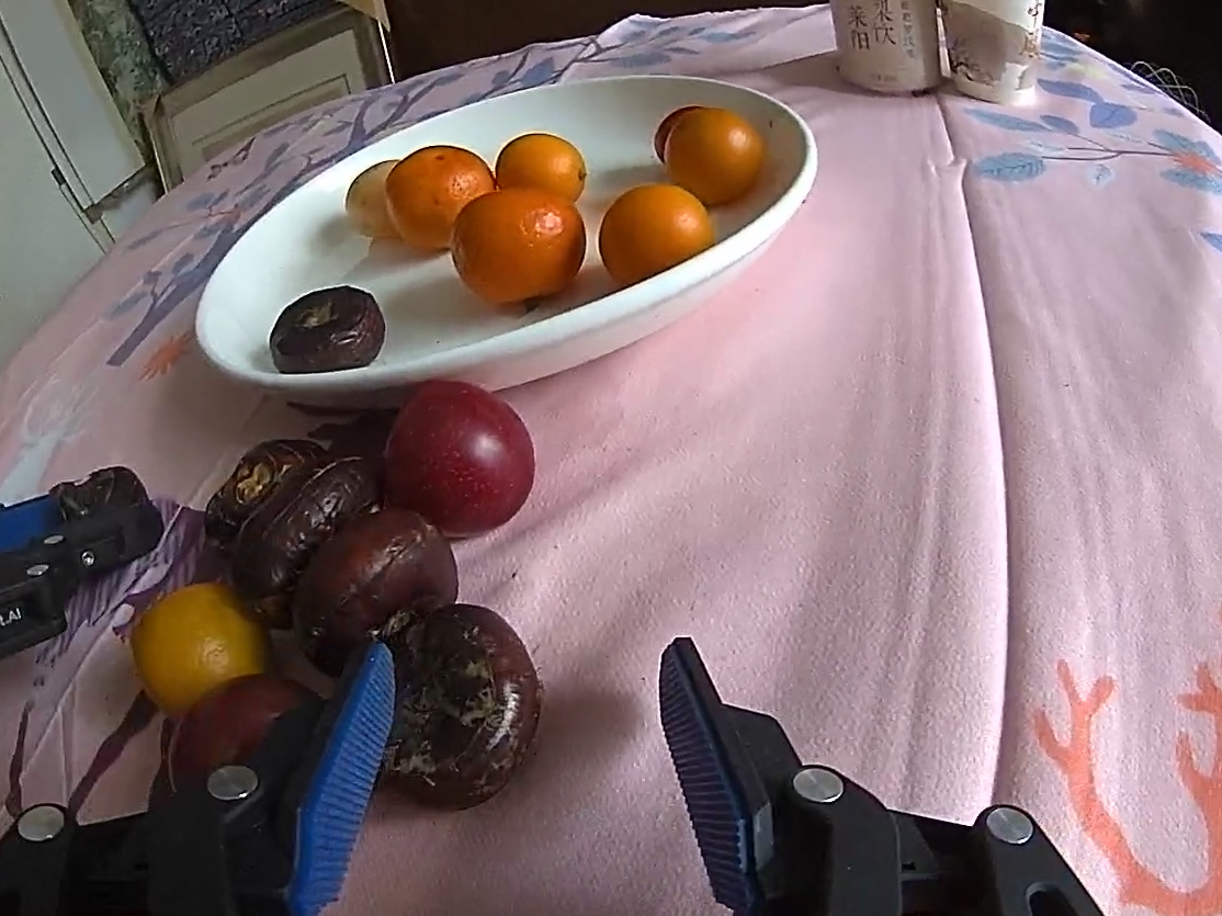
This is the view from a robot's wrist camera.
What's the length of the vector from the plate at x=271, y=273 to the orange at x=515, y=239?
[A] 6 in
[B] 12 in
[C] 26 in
[A]
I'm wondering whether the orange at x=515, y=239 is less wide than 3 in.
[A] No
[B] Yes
[B]
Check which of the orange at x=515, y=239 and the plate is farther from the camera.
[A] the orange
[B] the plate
[B]
